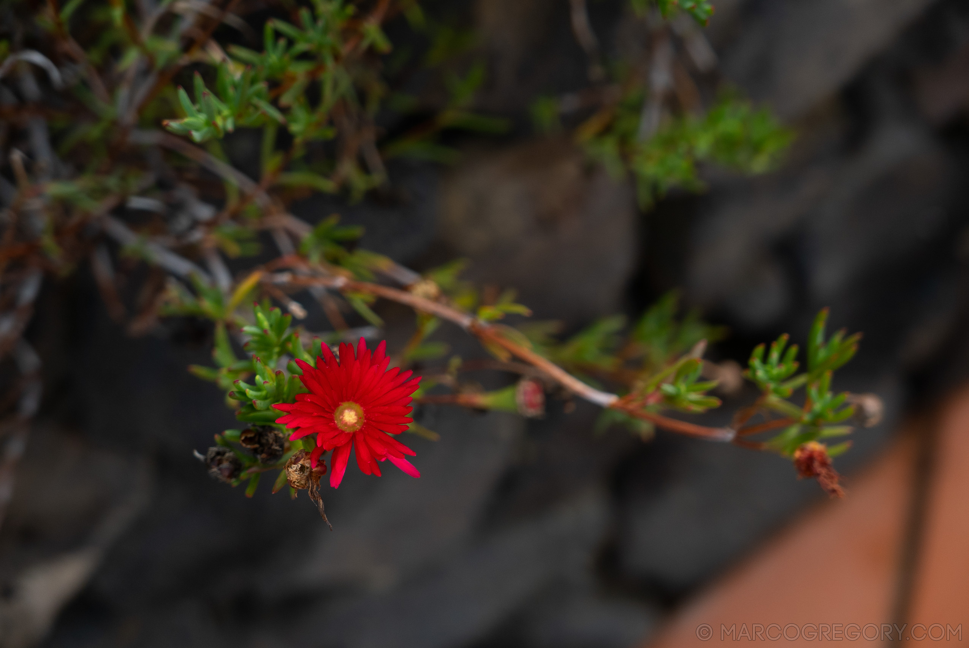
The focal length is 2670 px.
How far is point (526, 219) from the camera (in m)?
1.321
